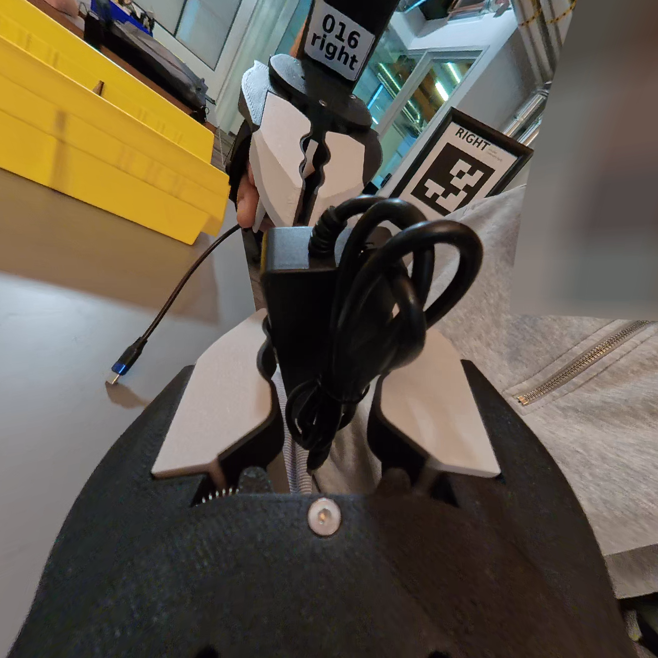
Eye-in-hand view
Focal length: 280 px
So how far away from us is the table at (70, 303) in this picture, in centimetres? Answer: 20.0 centimetres
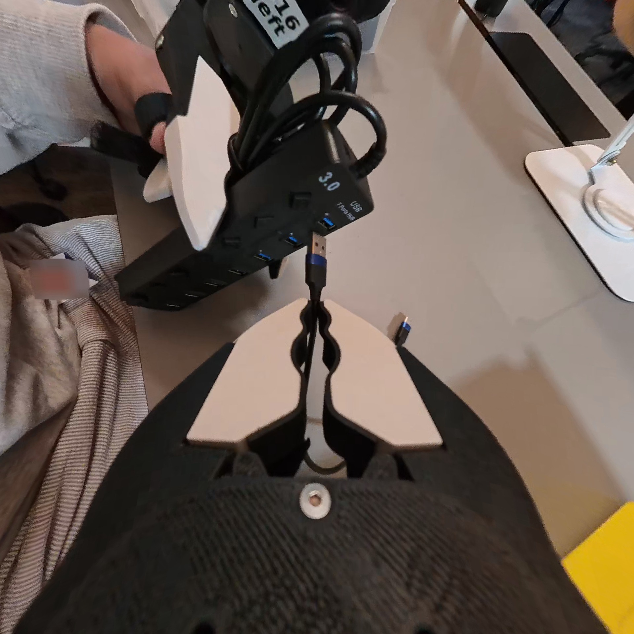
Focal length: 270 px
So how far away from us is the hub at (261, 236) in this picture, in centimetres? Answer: 14.0 centimetres
